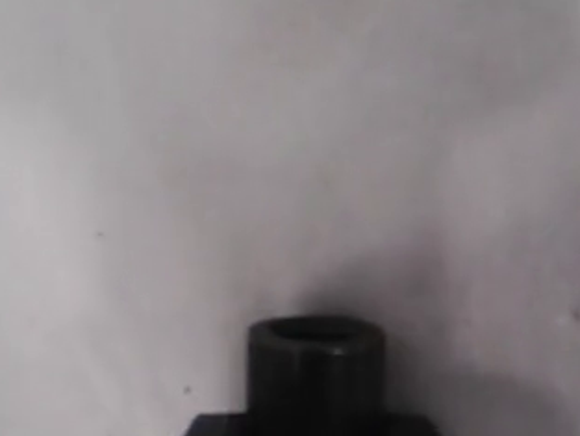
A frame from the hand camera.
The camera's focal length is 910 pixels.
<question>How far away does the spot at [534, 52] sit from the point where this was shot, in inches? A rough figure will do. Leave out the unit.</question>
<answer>4</answer>
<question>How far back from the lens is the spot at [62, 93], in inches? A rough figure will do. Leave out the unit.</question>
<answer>5</answer>
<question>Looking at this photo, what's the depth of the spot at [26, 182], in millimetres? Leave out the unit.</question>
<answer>129</answer>
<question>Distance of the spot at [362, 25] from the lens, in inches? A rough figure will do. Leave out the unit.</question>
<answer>4</answer>
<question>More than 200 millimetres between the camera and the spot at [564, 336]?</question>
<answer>no</answer>
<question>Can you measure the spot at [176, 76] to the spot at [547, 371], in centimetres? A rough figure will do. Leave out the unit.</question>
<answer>6</answer>
